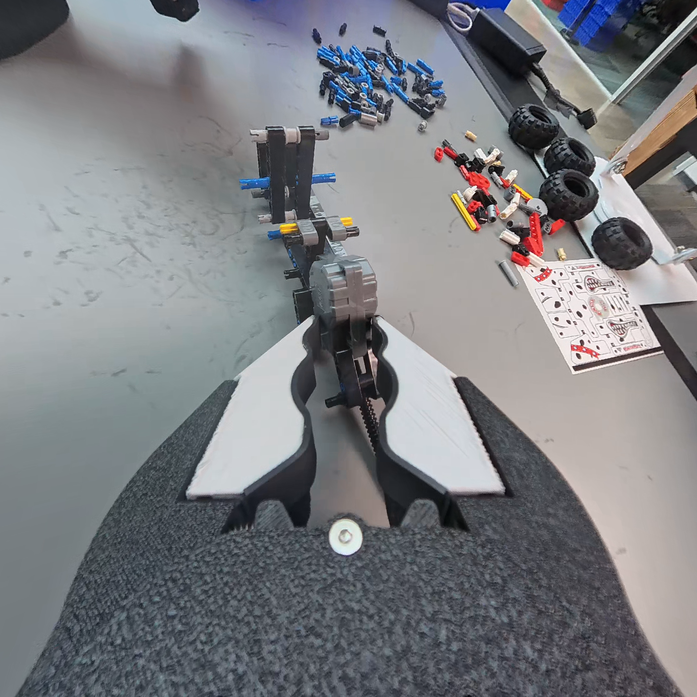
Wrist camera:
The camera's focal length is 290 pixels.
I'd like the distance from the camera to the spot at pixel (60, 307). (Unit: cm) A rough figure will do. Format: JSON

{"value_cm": 14}

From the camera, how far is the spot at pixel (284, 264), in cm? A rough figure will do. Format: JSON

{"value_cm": 19}

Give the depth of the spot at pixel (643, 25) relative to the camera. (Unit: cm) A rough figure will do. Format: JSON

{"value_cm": 360}

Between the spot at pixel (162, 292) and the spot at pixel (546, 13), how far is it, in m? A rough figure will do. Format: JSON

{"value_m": 5.43}

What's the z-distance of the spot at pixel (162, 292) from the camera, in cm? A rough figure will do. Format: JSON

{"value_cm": 16}

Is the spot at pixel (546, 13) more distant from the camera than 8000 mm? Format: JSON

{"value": false}

